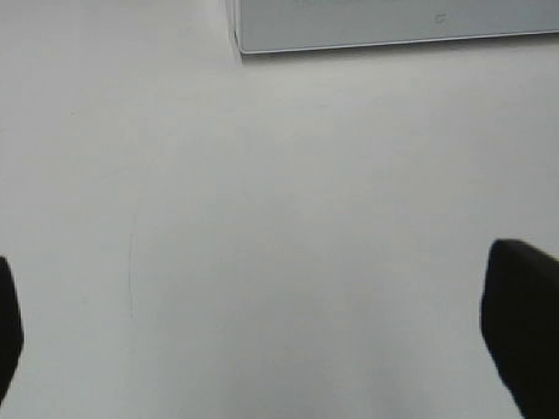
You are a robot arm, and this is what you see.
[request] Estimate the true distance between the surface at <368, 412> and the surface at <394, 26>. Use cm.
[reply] 31.6
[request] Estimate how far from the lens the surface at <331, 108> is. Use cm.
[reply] 49.0
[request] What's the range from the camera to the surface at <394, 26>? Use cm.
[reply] 50.6
